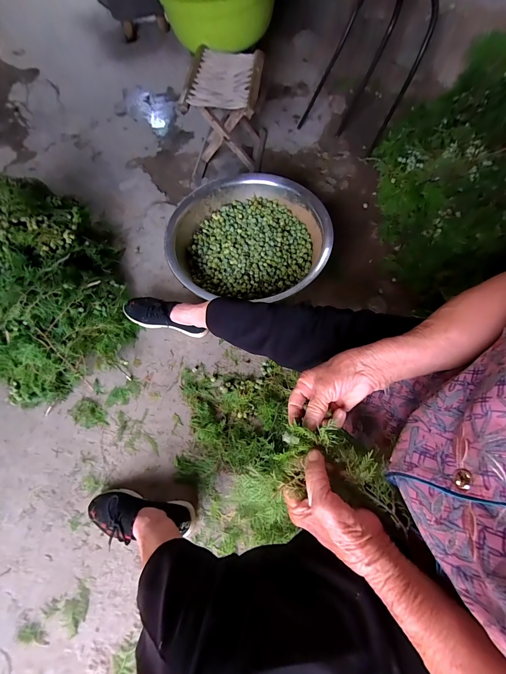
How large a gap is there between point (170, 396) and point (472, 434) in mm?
653

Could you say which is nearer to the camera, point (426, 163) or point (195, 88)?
point (195, 88)

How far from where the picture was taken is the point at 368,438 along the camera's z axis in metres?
0.40

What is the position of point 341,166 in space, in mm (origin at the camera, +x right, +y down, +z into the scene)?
(329, -634, 1035)

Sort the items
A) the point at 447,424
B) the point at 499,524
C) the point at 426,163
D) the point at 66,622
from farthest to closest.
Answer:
the point at 426,163
the point at 66,622
the point at 447,424
the point at 499,524

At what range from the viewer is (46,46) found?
4.425 ft

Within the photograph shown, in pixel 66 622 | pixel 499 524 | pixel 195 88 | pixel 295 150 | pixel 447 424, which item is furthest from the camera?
pixel 295 150

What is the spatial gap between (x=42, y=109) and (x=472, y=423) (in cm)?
181.5

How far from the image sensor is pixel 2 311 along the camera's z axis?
26.67 inches

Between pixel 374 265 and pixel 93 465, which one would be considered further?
pixel 374 265

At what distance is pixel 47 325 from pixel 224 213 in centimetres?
59.5

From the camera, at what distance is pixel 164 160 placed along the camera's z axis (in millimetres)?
1095

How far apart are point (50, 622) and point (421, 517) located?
765 millimetres

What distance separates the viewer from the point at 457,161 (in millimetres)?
845

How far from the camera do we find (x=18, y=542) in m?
0.62

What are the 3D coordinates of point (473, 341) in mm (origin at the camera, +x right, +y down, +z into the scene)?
(236, 5, 299)

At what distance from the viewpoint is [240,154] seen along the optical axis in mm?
999

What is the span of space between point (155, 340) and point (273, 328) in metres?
0.43

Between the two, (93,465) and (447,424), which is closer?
(447,424)

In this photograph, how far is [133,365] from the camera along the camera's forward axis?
2.542 ft

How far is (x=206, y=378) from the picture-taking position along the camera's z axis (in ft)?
2.49

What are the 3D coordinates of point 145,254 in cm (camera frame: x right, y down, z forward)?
(-35.6, -27.4, 92.7)

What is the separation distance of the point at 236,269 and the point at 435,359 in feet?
1.93
